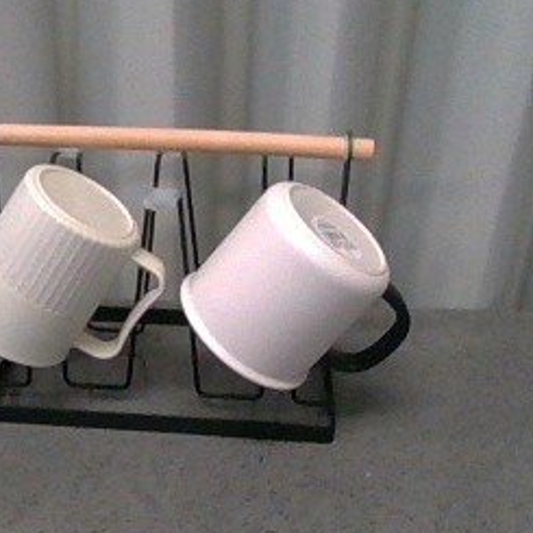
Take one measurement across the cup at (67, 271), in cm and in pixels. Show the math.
Physical span ~ 11.5 cm
Endpoints: (12, 359), (115, 198)
Span in pixels = sqrt((115 - 12)**2 + (359 - 198)**2) = 191 px
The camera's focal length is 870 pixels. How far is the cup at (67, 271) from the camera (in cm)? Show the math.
Distance from the camera = focal length * physical span / span in pixels = 870 * 11.5 / 191 = 52.4 cm
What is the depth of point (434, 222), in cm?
69.0
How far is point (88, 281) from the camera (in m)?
0.499
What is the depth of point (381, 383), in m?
0.609
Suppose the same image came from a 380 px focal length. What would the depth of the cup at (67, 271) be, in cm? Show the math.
Distance from the camera = focal length * physical span / span in pixels = 380 * 11.5 / 191 = 22.9 cm
